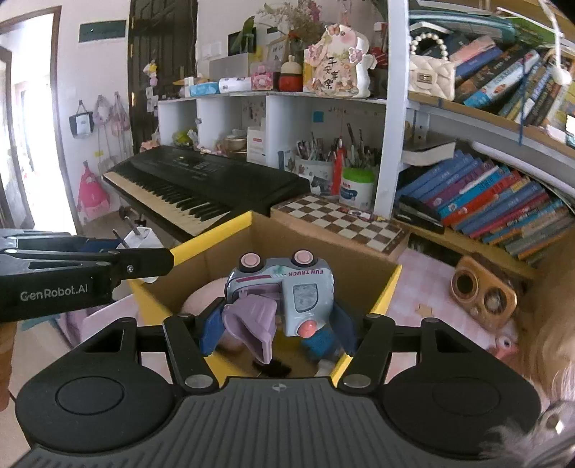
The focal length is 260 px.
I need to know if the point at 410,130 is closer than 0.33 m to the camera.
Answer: No
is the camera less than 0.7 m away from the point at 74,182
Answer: No
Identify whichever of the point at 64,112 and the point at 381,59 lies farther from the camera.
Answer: The point at 64,112
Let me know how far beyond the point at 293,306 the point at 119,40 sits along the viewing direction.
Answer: 1.468 m
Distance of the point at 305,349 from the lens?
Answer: 0.320 m
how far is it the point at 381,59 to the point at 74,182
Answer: 2.467 m
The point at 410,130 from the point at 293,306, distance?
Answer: 0.708 m
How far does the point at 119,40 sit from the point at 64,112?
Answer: 0.805 m
